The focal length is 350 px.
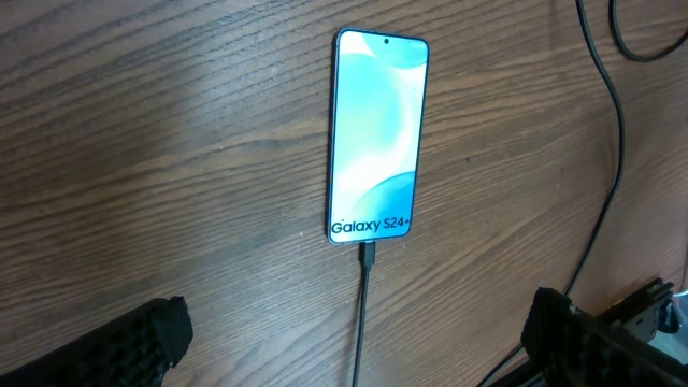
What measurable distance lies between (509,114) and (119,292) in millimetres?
344

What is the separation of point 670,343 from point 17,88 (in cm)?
78.8

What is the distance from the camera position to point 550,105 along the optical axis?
340 millimetres

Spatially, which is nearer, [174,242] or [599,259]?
[174,242]

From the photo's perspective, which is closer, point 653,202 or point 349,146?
point 349,146

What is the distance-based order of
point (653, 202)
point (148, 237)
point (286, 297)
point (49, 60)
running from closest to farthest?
point (49, 60)
point (148, 237)
point (286, 297)
point (653, 202)

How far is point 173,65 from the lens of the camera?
208 millimetres

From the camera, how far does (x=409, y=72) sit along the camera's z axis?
0.260 meters

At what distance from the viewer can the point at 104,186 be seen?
21.0cm

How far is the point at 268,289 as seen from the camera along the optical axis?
0.272 m

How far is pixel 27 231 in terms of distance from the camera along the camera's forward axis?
0.201 m

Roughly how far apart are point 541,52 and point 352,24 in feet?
0.624

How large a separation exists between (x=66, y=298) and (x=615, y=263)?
59.5 cm

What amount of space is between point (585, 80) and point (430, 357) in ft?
1.072

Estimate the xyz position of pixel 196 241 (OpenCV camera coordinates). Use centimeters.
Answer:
(-10.2, 3.2, 24.0)

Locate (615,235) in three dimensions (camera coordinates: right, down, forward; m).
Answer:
(0.350, 0.054, 0.447)

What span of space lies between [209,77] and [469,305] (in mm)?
328

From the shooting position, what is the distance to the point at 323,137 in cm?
25.6

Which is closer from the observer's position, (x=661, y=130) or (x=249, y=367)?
(x=249, y=367)

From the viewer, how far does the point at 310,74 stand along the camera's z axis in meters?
0.241

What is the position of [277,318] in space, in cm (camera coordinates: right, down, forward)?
(-5.4, 10.1, 28.2)

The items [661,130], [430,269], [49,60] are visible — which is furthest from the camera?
[661,130]

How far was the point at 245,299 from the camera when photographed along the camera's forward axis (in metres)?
0.267
